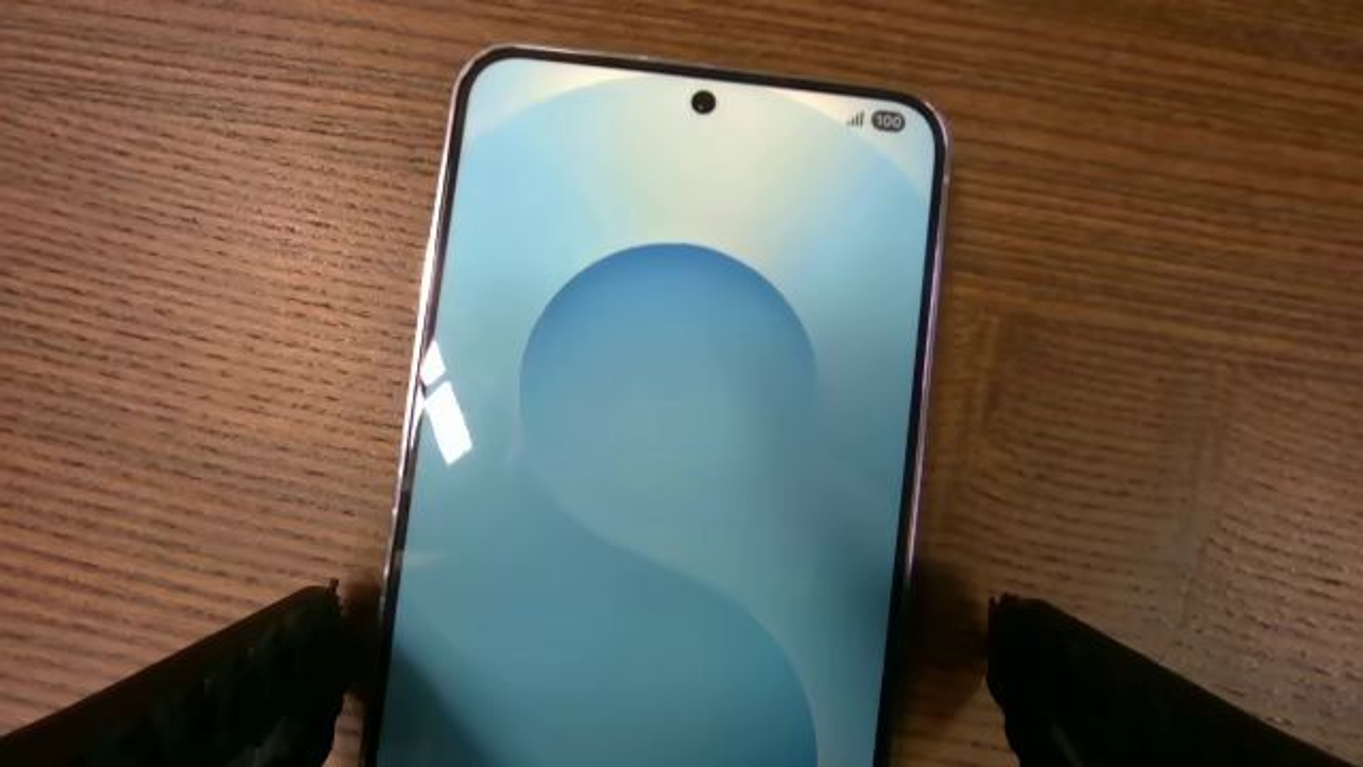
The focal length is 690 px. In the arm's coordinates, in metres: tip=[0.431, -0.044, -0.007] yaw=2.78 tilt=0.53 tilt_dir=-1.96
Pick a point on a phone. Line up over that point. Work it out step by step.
Phone: at (682, 361)
Spot straight below the gripper: (676, 624)
Gap right in the image ≈ 0.000 m
Gap up in the image ≈ 0.037 m
Image right, in the arm's axes = (cos(yaw), sin(yaw)) = (cos(2.78), sin(2.78)) = (-0.935, 0.354)
Image up, in the arm's axes = (-sin(yaw), cos(yaw)) = (-0.354, -0.935)
Move = gap right × image right + gap up × image up = 0.000 × (-0.935, 0.354) + 0.037 × (-0.354, -0.935) = (-0.013, -0.035) m
Target = tip + move = (0.431, -0.044) + (-0.013, -0.035) = (0.418, -0.079) m
Distance to move = √((-0.013)² + (-0.035)²) = 0.037 m
Lined up before moving (within 0.02 m)? 0.037 ≥ 0.02, so no
